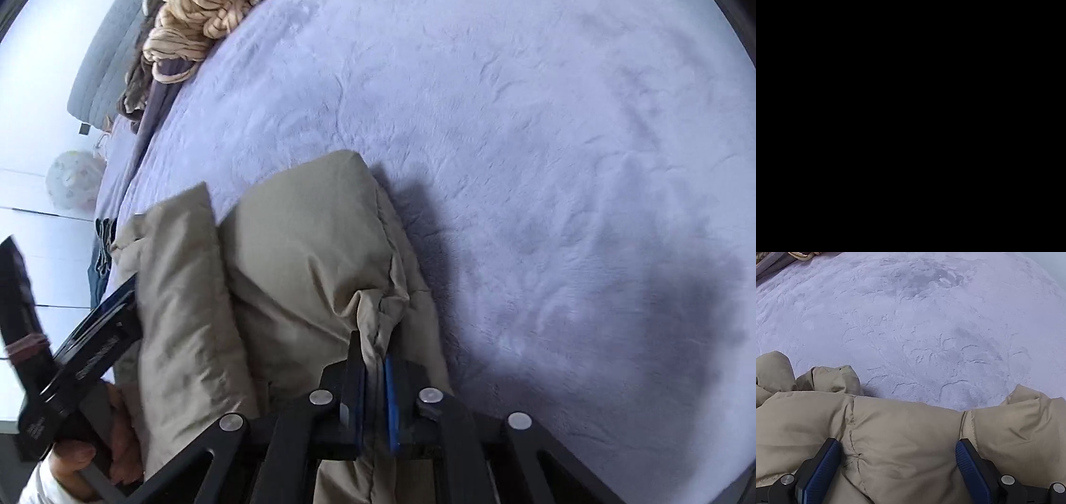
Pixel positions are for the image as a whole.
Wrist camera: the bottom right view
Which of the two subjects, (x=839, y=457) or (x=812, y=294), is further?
(x=812, y=294)

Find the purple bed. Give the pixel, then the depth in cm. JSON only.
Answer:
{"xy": [912, 309], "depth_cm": 26.7}

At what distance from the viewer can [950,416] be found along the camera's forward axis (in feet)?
0.434

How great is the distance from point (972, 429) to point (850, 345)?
0.589 feet

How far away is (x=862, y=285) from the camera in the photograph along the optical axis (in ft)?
0.981

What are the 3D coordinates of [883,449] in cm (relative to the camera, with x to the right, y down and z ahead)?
(-1.6, 4.2, 10.7)

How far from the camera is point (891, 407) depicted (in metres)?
0.128

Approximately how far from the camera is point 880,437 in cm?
11.2

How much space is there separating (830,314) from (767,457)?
234mm

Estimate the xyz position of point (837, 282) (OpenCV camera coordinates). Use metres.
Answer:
(-0.133, -0.183, 0.311)

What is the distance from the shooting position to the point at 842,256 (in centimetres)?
38.7

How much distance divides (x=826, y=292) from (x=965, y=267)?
0.272 metres

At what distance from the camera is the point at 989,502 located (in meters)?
0.061

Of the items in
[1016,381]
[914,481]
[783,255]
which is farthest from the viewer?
[783,255]

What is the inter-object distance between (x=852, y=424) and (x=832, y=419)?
0.014 metres

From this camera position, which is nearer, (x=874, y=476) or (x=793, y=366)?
(x=874, y=476)

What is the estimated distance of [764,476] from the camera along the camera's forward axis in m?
0.079

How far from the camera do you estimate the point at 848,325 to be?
25.1cm
